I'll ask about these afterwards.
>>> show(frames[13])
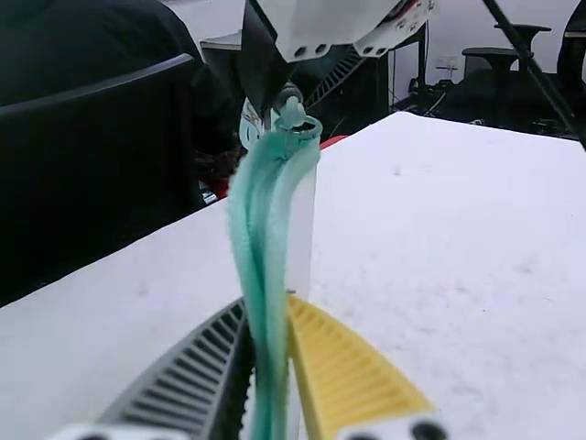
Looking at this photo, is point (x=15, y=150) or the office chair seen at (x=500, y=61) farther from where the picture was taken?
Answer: I'd go with the office chair seen at (x=500, y=61).
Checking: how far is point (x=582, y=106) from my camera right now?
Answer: It's 165.5 cm away.
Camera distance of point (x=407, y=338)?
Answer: I'd say 32.7 cm.
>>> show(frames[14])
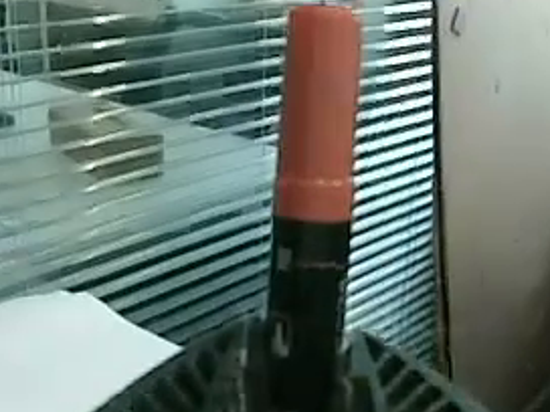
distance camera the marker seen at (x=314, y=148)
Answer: 12.1 cm or so.
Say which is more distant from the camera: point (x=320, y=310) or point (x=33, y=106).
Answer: The farther one is point (x=33, y=106).
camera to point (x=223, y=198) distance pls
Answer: The camera is 103.4 cm from point (x=223, y=198).
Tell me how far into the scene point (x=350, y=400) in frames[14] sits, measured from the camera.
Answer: Point (x=350, y=400) in frames[14] sits about 12.1 cm away.
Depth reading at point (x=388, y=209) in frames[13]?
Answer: It's 48.3 cm away.
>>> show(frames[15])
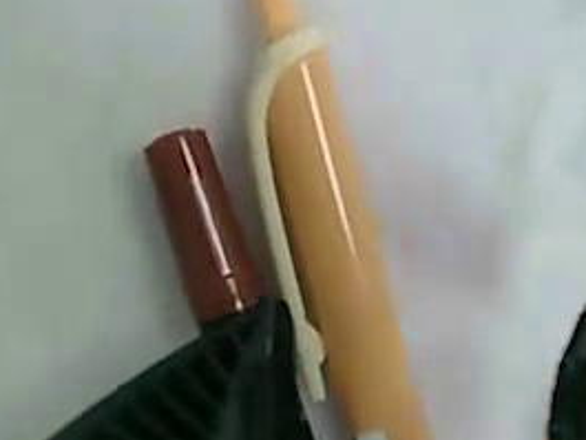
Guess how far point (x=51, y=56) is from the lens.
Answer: Depth: 14.7 cm.
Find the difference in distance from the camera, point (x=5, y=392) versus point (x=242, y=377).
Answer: It's 3.8 cm farther away.
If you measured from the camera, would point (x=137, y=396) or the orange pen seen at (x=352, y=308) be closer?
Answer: Should be point (x=137, y=396).
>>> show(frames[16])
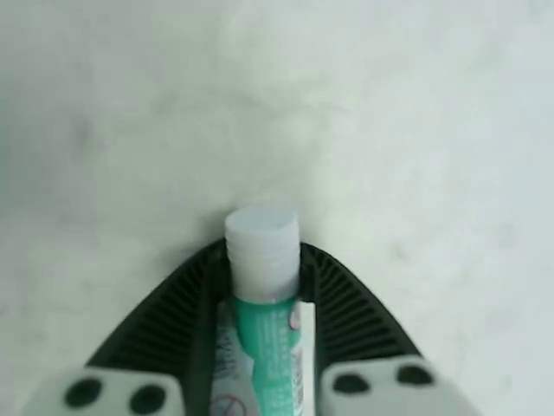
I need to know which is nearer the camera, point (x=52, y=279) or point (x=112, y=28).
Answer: Looks like point (x=112, y=28).
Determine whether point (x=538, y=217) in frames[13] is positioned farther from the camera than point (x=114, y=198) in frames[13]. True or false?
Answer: False.
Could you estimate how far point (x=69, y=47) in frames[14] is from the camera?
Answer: Approximately 84.4 cm.
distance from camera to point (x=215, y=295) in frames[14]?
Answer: Its depth is about 104.9 cm.
